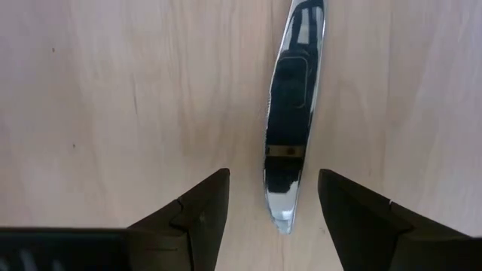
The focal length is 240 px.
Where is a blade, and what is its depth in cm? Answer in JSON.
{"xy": [294, 90], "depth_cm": 10.4}
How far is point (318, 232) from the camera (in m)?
0.121
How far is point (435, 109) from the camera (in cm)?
10.3
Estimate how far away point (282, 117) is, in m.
0.106
